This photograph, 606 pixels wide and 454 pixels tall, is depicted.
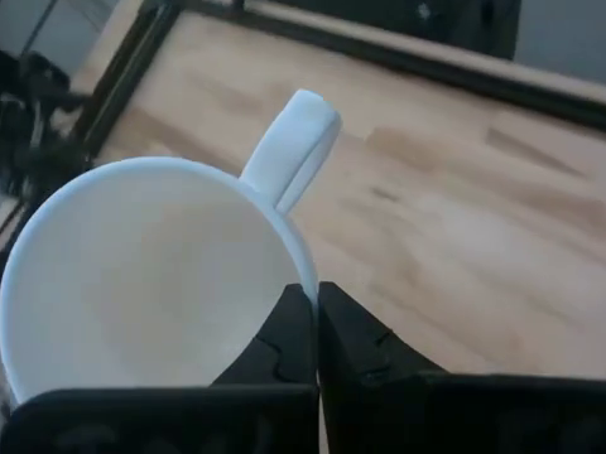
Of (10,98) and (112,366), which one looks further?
(10,98)

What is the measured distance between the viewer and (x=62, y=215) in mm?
113

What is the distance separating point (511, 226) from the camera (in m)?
0.446

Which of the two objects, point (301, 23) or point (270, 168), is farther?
point (301, 23)

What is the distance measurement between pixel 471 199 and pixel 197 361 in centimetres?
40.1

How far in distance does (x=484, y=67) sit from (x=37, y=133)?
0.552 meters

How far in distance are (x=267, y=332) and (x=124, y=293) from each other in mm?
80

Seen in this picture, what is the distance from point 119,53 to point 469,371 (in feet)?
2.440

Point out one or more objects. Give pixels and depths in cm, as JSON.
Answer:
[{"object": "handle", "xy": [289, 149], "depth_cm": 11.8}]

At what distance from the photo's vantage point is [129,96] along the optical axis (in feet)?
2.300

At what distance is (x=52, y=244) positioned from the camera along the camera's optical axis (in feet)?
0.381

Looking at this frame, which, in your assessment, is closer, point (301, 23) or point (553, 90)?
point (553, 90)

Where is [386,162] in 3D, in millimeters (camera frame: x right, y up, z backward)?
(100, 79, -508)

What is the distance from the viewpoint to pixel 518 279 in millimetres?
432

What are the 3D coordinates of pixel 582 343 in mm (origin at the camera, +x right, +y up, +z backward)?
(258, -109, -402)

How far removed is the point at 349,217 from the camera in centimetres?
50.7

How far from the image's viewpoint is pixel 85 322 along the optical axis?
12.7 centimetres

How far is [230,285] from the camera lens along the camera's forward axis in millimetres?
139
